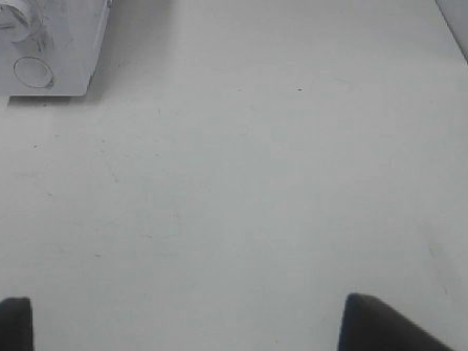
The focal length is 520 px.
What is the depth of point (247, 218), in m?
0.44
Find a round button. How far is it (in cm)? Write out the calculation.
Pixel: (31, 71)
Opposite edges: (14, 72), (51, 72)
Apparent size = 51 - 14 = 37 px
Actual size ≈ 3.6 cm
Depth = focal length × actual size / apparent size = 520 × 3.6 / 37 = 50.6 cm
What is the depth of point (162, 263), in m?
0.42
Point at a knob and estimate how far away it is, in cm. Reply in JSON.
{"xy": [10, 14], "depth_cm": 43.8}
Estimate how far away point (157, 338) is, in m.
0.38
